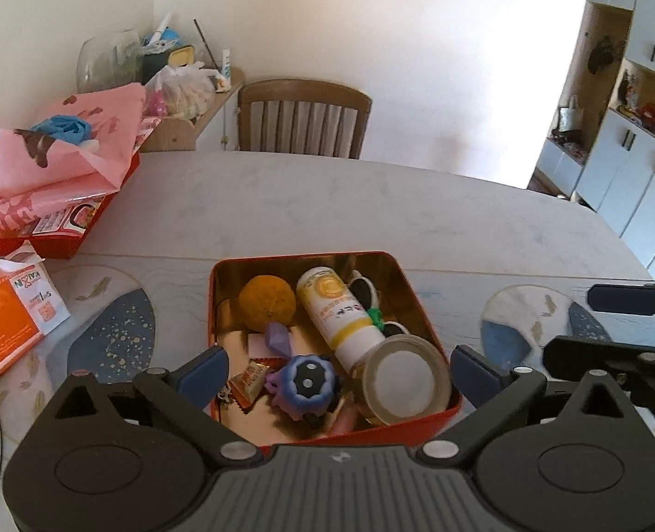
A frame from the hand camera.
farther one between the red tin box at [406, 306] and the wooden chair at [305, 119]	the wooden chair
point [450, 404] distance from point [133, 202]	51.2 centimeters
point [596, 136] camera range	195.5 centimeters
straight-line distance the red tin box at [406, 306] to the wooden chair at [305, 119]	100.2 centimeters
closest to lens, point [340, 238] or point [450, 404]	point [450, 404]
